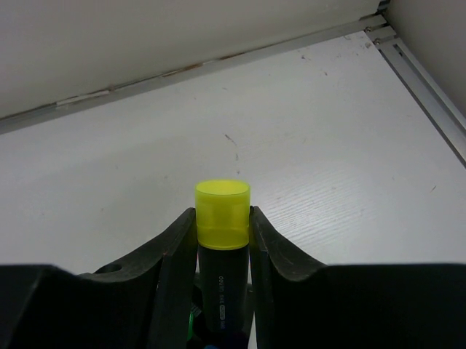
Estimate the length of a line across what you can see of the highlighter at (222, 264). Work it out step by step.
Actual span ≈ 8.3 cm
Endpoints: (222, 179), (222, 332)
Apparent span = 332 - 179 = 153 px
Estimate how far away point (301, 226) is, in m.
0.327
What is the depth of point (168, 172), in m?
0.365
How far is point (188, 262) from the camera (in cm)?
10.3
